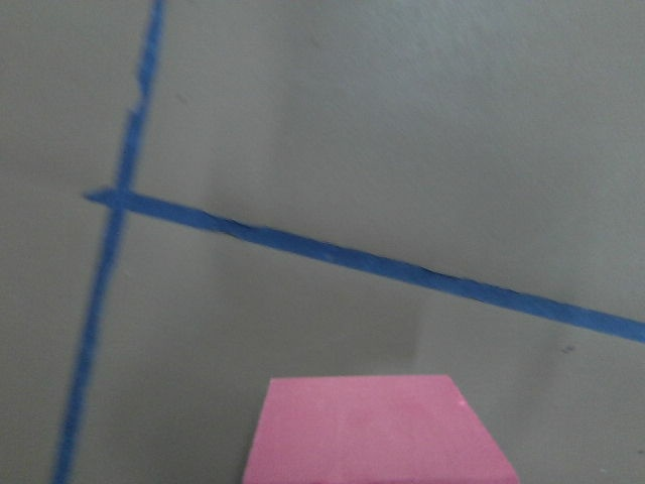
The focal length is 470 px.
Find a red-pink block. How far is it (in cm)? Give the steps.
Location: (330, 429)
Edge pixels: (257, 429), (486, 429)
Size in pixels = 486 - 257 = 229 px
Actual size ~ 8.6 cm
Distance from the camera = focal length * actual size / size in pixels = 470 * 8.6 / 229 = 17.7 cm
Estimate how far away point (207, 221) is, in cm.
24.3
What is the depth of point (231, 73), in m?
0.240
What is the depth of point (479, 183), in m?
0.238
